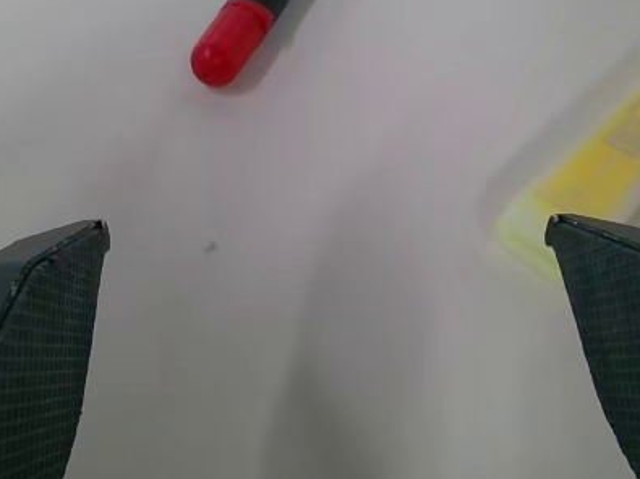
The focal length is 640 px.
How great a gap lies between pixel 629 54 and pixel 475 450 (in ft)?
0.514

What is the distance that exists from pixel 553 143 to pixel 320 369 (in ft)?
0.336

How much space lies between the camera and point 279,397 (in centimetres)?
14.0

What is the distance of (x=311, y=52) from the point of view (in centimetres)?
22.1

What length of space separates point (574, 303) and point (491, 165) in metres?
0.094

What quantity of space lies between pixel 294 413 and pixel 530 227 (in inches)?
3.12

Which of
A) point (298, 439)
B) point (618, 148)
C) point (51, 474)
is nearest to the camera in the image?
point (51, 474)

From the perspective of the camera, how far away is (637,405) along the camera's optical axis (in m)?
0.082

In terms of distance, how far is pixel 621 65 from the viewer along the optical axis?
217 mm

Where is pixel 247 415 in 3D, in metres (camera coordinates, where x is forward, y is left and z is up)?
(0.136, 0.015, -0.037)

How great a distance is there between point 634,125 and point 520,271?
2.46 inches

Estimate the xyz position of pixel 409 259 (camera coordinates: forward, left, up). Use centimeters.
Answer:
(16.6, -2.3, -0.5)

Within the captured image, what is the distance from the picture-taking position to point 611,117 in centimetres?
18.9

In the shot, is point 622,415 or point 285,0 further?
point 285,0

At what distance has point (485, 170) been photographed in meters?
0.187

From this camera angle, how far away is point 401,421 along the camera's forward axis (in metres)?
0.138

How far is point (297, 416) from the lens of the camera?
0.137 metres

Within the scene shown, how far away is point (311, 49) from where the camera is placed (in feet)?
0.727

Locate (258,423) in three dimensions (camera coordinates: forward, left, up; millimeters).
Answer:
(135, 13, -38)

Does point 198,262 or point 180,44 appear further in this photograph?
point 180,44

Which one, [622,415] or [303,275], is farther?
[303,275]

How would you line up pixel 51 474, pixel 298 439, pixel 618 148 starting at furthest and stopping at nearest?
pixel 618 148
pixel 298 439
pixel 51 474

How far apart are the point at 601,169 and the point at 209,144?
11.1cm
